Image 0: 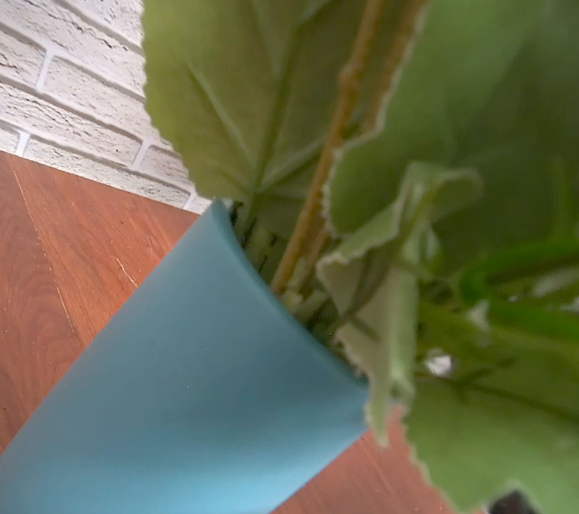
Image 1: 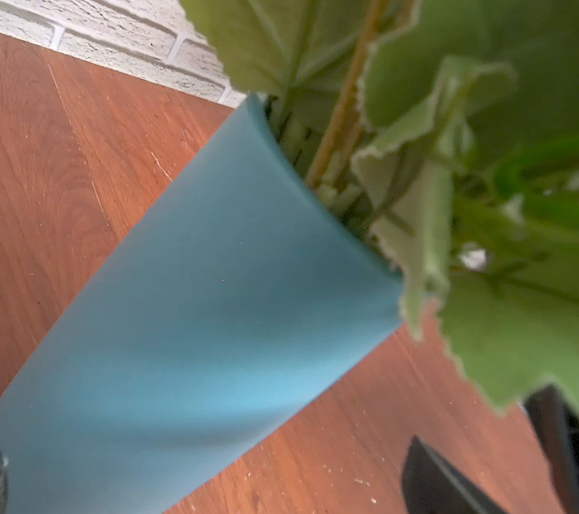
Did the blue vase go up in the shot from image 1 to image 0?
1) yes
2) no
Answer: 2
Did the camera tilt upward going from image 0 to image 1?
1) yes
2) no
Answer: 2
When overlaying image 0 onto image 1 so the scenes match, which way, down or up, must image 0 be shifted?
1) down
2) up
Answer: 2
